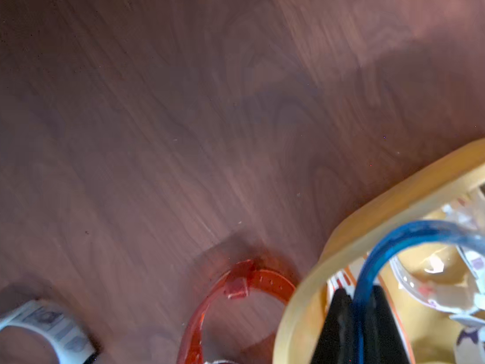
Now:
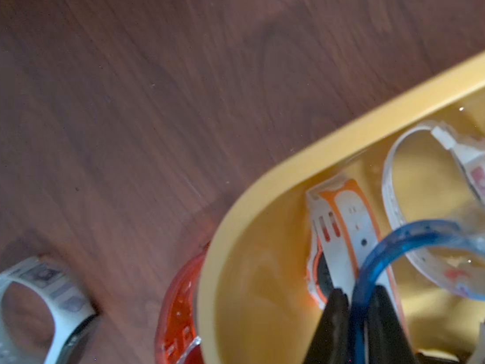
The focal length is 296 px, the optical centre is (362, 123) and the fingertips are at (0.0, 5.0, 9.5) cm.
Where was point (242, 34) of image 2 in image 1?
[260, 101]
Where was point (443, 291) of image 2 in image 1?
[422, 310]
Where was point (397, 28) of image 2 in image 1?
[385, 103]
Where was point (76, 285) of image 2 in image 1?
[77, 326]
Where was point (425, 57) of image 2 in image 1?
[405, 126]
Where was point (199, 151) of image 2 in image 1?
[215, 196]
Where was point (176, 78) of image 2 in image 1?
[198, 134]
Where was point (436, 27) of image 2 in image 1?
[413, 104]
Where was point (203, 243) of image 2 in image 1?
[213, 278]
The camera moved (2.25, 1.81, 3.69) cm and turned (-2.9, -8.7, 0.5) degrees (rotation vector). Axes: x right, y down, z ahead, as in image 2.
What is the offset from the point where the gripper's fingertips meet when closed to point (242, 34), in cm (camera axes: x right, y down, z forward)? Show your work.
In image 1: (260, 101)
Lens distortion: small
With the camera's turn undone = (260, 101) rotated by (2.9, 8.7, -0.5) degrees = (308, 88)
Shift in x = 308 − 242 = 66 px
Pixels from centre = 308 − 362 = -54 px
Depth = (focal length × move right − pixels from centre × move ahead) ÷ shift = (296 × 2.25 − (-54) × 3.69) ÷ 66 = (666 − (-199.26)) ÷ 66 = 865.26 ÷ 66 = 13.1 cm
Right of the camera ≈ -5.3 cm
Down from the camera ≈ -3.7 cm
From the fingertips = (right, down, depth) − fingertips = (-5.3, -3.7, 13.1) − (0.0, 5.0, 9.5) = (-5.3, -8.7, 3.6) cm
Between the fingers? no
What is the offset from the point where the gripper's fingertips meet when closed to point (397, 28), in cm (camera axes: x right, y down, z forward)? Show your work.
In image 1: (385, 103)
Lens distortion: small
With the camera's turn undone = (385, 103) rotated by (2.9, 8.7, -0.5) degrees = (431, 87)
Shift in y = 87 − 28 = 59 px
Pixels from centre = 87 − 123 = -36 px
Depth = (focal length × move down − pixels from centre × move ahead) ÷ shift = (296 × 1.81 − (-36) × 3.69) ÷ 59 = (535.76 − (-132.84)) ÷ 59 = 668.6 ÷ 59 = 11.3 cm
Right of the camera ≈ 1.4 cm
Down from the camera ≈ -3.4 cm
From the fingertips = (right, down, depth) − fingertips = (1.4, -3.4, 11.3) − (0.0, 5.0, 9.5) = (1.4, -8.4, 1.8) cm
Between the fingers? no
